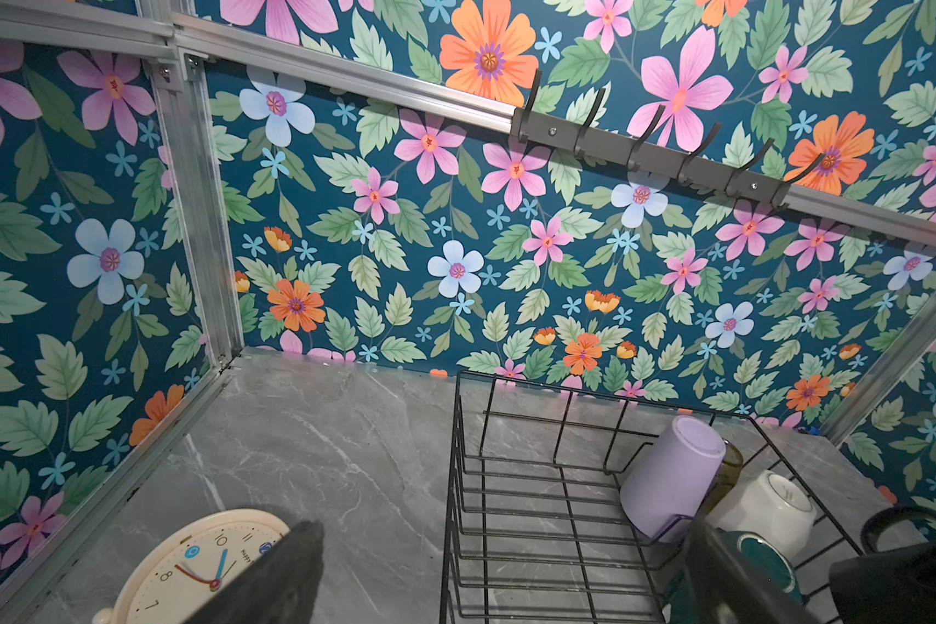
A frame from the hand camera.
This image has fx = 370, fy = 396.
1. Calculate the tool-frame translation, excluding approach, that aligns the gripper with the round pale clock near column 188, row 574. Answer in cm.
26.8 cm to the left; 22.6 cm down
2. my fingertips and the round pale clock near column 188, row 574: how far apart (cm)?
37.6 cm
